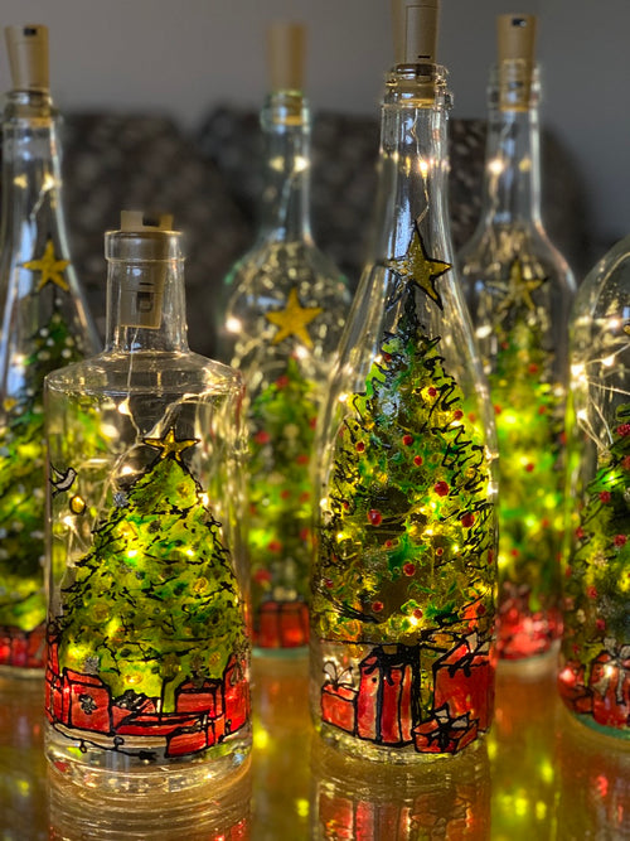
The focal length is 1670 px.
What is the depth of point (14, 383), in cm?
85.3
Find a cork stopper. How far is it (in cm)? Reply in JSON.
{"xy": [286, 56], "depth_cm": 87.4}
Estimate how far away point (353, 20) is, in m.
1.08
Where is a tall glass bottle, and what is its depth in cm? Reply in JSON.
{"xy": [519, 348], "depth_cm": 86.6}
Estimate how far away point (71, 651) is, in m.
0.74
